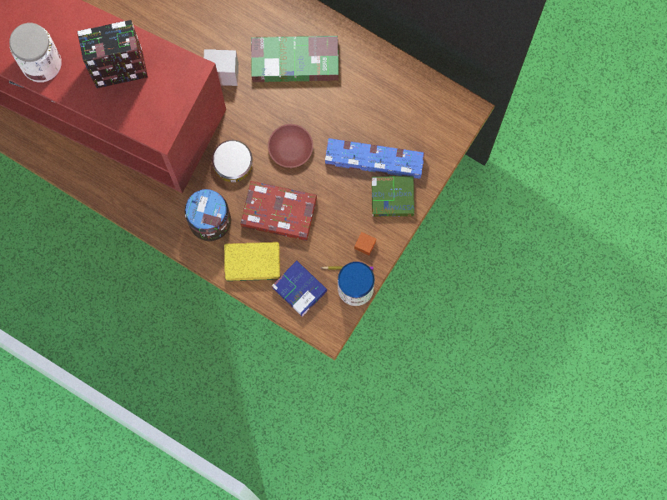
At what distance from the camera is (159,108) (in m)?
3.134

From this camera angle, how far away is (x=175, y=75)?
3.147m

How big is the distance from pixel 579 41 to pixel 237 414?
4.274 feet

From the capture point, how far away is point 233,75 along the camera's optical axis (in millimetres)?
3402

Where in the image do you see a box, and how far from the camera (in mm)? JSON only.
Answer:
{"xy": [294, 58], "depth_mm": 3443}

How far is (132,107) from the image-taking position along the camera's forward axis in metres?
3.134

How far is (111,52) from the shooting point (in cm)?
297.4

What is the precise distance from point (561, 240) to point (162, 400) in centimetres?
107.9

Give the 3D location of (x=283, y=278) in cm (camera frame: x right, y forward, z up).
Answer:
(-10.4, 336.3, -5.9)

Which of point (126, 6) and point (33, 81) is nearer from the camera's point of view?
point (33, 81)

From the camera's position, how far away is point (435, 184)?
135.10 inches

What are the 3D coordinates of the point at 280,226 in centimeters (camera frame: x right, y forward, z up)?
(-10.9, 338.1, 4.9)

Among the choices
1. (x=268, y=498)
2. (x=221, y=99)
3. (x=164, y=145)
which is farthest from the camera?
(x=268, y=498)

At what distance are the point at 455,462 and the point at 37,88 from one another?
1491mm

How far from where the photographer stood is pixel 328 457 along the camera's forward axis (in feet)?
13.198

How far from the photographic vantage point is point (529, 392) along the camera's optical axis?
4053 millimetres

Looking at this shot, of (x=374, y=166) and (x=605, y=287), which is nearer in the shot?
(x=374, y=166)

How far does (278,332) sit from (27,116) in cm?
95.1
